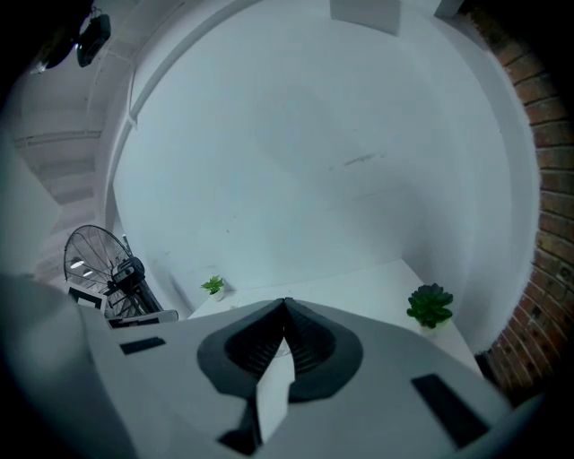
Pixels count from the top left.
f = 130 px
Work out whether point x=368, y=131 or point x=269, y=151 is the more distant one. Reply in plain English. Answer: As for point x=368, y=131 and point x=269, y=151, the farther away is point x=269, y=151.
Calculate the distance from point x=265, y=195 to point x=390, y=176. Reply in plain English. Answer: As the crow flies, point x=265, y=195 to point x=390, y=176 is 35.1 cm.
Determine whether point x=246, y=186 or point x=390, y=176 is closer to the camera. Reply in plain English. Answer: Of point x=390, y=176 and point x=246, y=186, the one nearer the lens is point x=390, y=176.
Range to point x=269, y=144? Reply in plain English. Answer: The z-distance from the camera to point x=269, y=144 is 34.9 cm.
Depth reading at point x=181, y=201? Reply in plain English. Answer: The distance between the lens and point x=181, y=201 is 50.5 cm.
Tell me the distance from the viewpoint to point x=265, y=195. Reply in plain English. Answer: Along the camera's viewing axis, point x=265, y=195 is 39.5 cm out.
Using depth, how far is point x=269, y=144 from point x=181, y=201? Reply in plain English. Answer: The distance from point x=269, y=144 to point x=181, y=201 is 45.7 cm.
